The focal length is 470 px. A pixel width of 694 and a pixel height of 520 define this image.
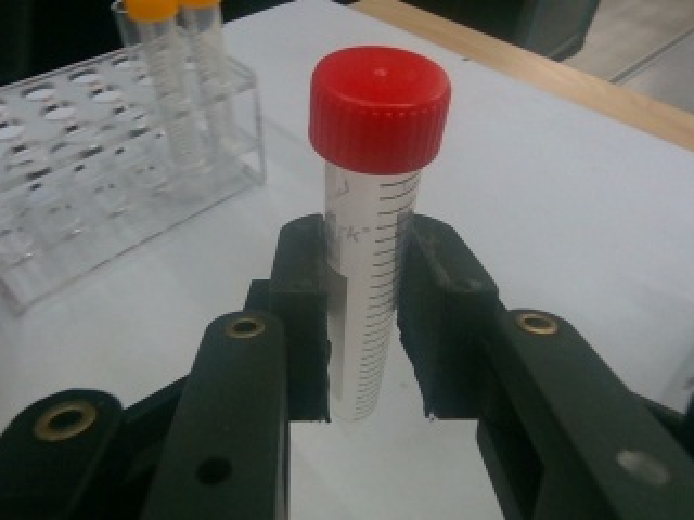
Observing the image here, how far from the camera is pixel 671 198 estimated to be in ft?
0.99

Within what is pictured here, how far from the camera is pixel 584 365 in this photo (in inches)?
2.54

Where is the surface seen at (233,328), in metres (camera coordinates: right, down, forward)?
(-0.017, 0.010, 0.069)

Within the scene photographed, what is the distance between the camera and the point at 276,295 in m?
0.07

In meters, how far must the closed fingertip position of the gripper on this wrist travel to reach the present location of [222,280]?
0.15

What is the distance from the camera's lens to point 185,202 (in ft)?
0.86

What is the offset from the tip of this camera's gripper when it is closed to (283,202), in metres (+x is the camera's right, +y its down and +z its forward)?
(-0.043, -0.041, 0.171)

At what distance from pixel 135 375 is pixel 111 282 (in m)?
0.06

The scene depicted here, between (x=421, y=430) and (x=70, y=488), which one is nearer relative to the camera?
(x=70, y=488)

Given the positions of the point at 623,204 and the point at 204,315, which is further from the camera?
the point at 623,204

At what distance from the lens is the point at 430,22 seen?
1.715 feet

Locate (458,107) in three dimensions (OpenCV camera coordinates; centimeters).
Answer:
(8.6, -11.8, 36.7)

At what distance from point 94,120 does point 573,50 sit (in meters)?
2.01

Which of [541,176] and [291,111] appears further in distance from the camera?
[291,111]

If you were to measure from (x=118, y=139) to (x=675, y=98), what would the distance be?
6.985 feet

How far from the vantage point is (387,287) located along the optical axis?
8.5cm

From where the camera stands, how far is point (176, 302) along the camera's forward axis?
9.12 inches

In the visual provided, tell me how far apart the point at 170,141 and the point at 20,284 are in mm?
100

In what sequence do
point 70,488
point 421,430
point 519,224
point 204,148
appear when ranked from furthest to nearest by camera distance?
1. point 519,224
2. point 204,148
3. point 421,430
4. point 70,488

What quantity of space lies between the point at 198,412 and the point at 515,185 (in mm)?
289

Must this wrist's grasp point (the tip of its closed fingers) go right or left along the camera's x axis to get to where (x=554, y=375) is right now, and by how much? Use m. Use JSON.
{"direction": "right", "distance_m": 0.022}

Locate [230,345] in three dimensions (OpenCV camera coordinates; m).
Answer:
(-0.016, 0.012, 0.066)

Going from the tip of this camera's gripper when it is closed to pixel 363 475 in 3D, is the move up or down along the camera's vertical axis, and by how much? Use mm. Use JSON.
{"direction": "down", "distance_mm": 77}

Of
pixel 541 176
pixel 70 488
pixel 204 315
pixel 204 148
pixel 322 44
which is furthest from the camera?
pixel 322 44

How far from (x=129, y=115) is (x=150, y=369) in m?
0.12

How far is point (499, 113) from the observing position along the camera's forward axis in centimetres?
36.2

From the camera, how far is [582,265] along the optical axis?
262 millimetres
